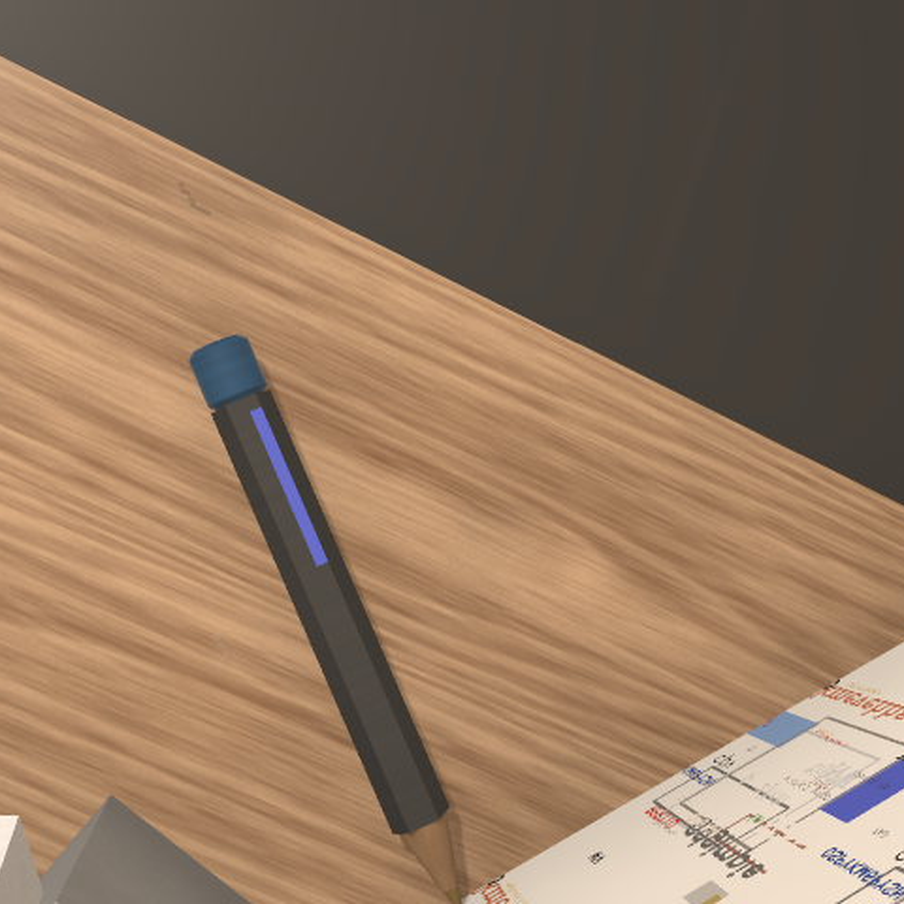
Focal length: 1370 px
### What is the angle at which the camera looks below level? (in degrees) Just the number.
81

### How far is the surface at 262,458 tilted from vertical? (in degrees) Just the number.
90

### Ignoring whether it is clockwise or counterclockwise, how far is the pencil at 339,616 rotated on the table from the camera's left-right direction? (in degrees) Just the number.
67

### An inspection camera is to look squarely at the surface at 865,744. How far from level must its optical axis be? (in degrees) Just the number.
0

